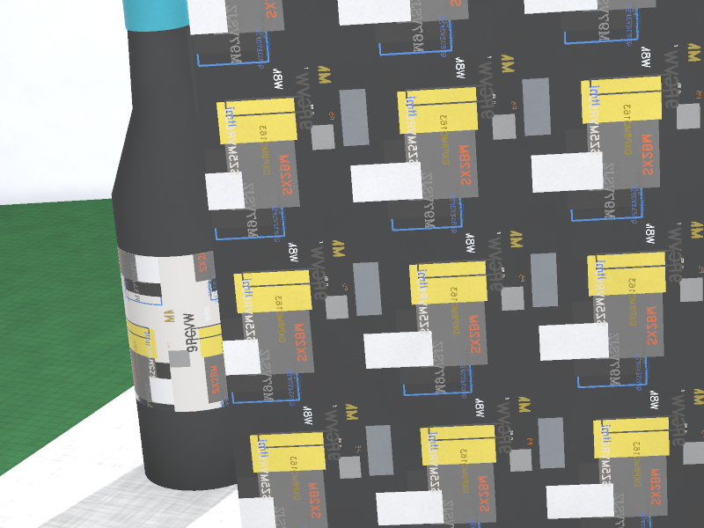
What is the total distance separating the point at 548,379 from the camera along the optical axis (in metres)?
0.657

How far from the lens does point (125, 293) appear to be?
832 millimetres

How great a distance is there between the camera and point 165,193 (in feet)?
2.628

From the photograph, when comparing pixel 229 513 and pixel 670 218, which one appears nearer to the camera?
pixel 670 218

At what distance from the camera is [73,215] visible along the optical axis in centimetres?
391.7

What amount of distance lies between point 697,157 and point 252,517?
0.213m

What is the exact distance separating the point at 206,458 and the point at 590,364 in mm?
246

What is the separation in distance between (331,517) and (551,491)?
0.083 metres

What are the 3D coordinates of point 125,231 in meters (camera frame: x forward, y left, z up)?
(0.815, 0.102, 0.015)

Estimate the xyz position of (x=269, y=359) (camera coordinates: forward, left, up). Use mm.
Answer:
(661, 30, -35)

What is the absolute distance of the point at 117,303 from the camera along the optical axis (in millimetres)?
3330

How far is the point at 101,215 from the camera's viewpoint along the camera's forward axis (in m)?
3.900

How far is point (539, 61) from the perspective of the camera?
0.620 meters

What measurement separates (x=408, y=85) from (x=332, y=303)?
0.278 feet

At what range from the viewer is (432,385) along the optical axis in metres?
0.660

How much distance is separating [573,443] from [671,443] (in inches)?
1.41

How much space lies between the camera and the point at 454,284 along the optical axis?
647mm

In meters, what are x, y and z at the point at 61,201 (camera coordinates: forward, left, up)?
(4.030, 0.648, 0.140)

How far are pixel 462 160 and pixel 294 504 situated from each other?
14.8 cm

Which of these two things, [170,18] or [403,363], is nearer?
[403,363]

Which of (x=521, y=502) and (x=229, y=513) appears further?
(x=229, y=513)
